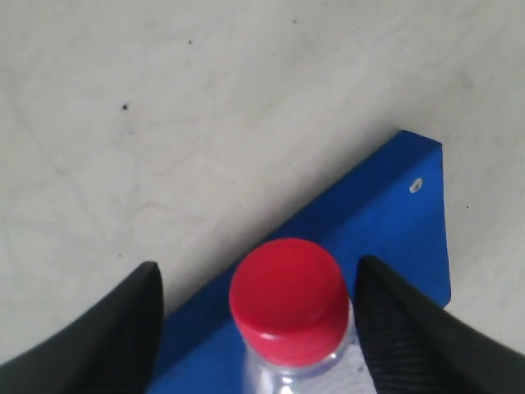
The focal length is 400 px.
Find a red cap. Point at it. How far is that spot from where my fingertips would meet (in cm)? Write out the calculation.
Where the fingertips would meet: pixel (266, 293), depth ≈ 12.0 cm
Red cap: pixel (287, 300), depth ≈ 10.3 cm
Ahead = object depth - fingertip depth = 10.3 - 12.0 = -1.7 cm
Right of the fingertips ≈ 0.5 cm
Down from the fingertips ≈ -0.3 cm
Total distance = sqrt(ahead^2 + right^2 + down^2) = sqrt((-1.7)^2 + 0.5^2 + (-0.3)^2) = 1.8 cm
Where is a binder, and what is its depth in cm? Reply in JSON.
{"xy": [394, 213], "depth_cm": 18.7}
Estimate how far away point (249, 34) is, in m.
0.139
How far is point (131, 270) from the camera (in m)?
0.151
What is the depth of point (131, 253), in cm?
14.8
